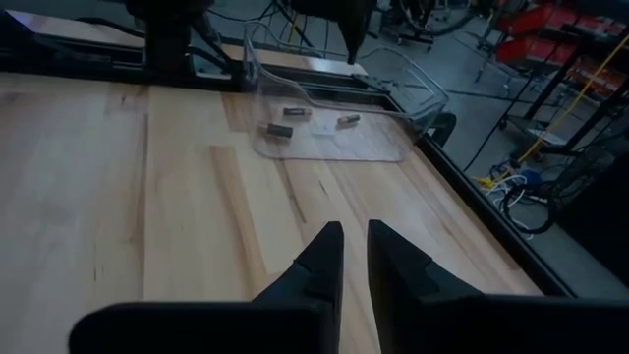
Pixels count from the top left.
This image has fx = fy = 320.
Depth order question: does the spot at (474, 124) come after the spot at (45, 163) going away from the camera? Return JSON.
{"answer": true}

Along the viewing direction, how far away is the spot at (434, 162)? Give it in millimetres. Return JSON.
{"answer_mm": 483}

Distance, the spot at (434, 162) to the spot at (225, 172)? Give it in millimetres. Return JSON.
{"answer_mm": 308}

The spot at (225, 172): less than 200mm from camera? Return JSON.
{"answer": false}

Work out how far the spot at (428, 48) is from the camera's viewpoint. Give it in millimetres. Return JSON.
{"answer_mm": 4100}

